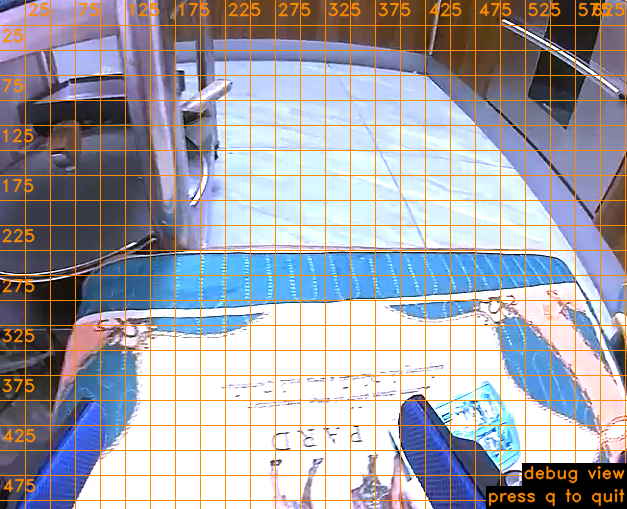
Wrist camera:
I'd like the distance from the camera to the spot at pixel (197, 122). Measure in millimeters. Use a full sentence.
The camera's distance to the spot at pixel (197, 122) comes out to 769 mm.

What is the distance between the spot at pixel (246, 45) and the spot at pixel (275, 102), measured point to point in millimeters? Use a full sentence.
The real-world distance between the spot at pixel (246, 45) and the spot at pixel (275, 102) is approximately 459 mm.

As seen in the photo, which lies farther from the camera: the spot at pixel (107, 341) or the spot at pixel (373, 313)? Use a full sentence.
Of the spot at pixel (107, 341) and the spot at pixel (373, 313), the camera is farther from the spot at pixel (373, 313).

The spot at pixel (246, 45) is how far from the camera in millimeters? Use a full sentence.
As far as I can tell, the spot at pixel (246, 45) is 1393 mm from the camera.

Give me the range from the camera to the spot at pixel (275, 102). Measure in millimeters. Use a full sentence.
The z-distance from the camera to the spot at pixel (275, 102) is 1148 mm.

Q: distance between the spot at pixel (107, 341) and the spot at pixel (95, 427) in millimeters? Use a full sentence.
Measured in 3D, the distance from the spot at pixel (107, 341) to the spot at pixel (95, 427) is 199 mm.

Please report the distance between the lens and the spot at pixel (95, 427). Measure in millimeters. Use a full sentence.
In this image, the depth of the spot at pixel (95, 427) is roughly 89 mm.

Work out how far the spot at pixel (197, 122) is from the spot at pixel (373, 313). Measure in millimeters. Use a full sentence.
Measured point to point, the spot at pixel (197, 122) and the spot at pixel (373, 313) are 627 mm apart.

